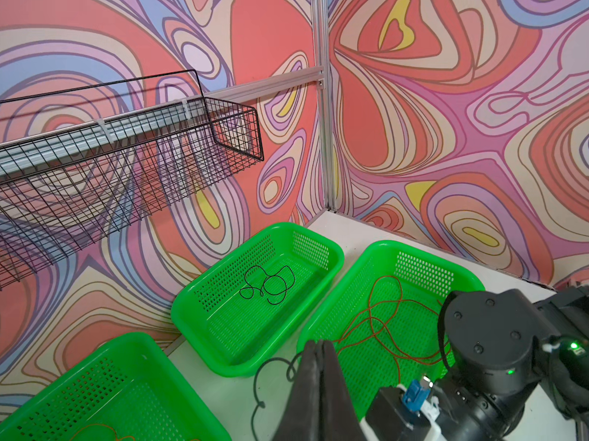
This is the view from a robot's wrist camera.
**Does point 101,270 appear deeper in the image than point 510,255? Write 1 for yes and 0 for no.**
0

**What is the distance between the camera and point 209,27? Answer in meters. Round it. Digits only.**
0.51

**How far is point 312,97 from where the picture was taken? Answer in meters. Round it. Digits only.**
0.77

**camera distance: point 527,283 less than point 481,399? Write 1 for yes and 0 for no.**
0

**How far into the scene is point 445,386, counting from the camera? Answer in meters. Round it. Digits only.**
0.23

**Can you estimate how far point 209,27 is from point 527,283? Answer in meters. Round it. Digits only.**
0.92

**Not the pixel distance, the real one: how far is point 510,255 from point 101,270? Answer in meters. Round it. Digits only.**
0.97

